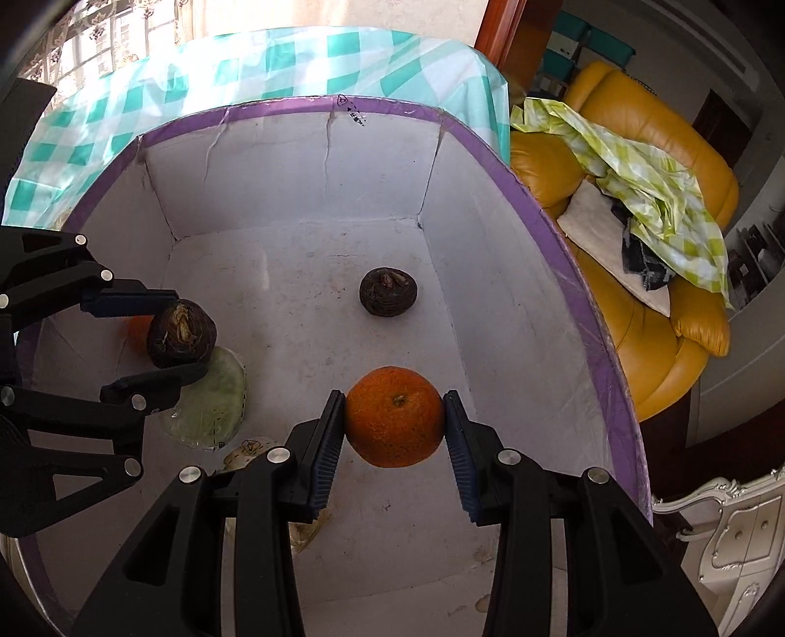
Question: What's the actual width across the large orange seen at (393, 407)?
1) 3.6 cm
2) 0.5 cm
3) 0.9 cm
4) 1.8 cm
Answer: 1

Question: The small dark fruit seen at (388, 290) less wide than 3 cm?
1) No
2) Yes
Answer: 1

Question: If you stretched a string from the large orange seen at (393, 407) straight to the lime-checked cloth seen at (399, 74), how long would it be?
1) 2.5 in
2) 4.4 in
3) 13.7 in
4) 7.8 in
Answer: 3

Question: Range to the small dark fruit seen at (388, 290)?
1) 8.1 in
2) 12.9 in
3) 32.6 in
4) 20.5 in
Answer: 1

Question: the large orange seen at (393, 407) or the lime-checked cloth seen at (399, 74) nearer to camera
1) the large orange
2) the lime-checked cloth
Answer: 1

